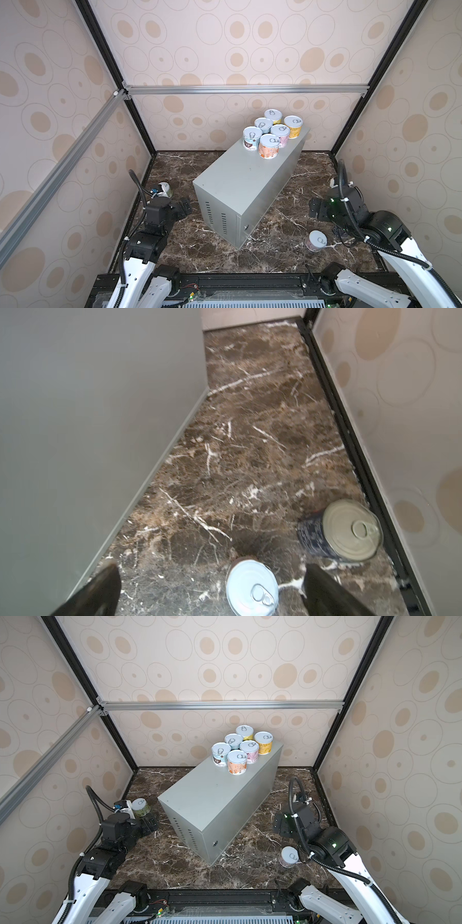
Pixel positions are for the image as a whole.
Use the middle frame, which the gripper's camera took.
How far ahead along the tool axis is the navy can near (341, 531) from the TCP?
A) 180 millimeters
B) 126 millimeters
B
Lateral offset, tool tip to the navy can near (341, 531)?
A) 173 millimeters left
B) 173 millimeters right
B
